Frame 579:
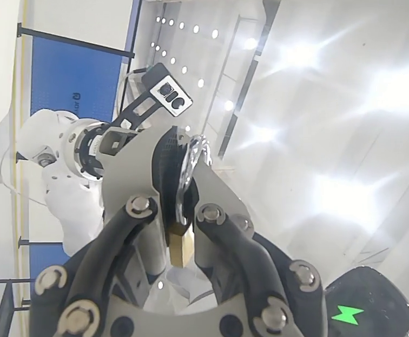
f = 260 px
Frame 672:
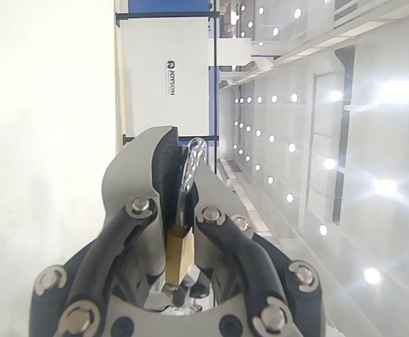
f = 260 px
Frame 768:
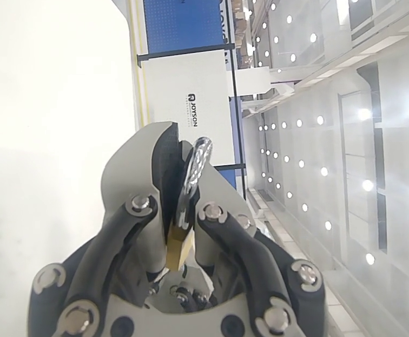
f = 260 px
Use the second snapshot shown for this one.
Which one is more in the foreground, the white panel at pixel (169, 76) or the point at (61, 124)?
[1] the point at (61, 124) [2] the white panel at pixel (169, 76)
[1]

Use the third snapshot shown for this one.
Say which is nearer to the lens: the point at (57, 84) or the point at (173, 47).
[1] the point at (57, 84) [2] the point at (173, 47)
[1]

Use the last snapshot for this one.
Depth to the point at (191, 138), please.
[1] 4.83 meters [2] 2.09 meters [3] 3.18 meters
[3]

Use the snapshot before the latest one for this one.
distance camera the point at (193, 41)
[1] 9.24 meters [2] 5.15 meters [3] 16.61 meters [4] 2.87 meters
[4]

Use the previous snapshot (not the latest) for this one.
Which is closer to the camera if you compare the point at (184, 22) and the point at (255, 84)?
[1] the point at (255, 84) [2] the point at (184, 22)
[2]

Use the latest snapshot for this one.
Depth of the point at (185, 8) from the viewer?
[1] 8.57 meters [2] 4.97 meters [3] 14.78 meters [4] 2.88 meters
[4]

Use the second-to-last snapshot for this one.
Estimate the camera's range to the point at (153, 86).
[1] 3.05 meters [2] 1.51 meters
[1]

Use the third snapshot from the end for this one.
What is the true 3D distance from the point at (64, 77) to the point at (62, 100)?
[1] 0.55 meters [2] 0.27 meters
[2]

